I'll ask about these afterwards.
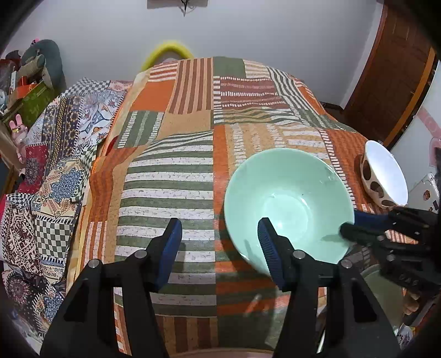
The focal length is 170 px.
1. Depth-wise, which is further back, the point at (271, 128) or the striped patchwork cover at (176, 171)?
point at (271, 128)
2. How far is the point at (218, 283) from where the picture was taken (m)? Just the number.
0.149
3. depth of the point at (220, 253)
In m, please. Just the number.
0.167
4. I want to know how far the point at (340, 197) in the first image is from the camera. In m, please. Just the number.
0.157
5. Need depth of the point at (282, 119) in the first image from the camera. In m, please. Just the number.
0.316
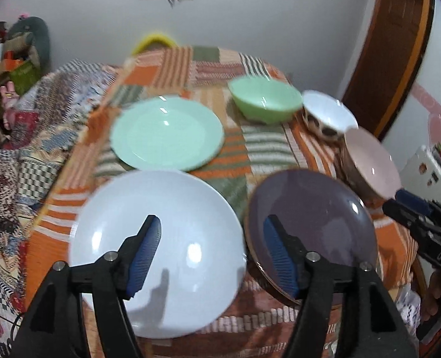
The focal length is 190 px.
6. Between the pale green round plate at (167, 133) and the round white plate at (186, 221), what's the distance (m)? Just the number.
0.164
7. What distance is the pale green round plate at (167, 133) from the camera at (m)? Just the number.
0.309
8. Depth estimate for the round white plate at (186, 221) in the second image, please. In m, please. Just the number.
0.216
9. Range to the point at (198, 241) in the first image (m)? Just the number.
0.172
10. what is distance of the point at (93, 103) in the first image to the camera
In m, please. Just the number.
0.456
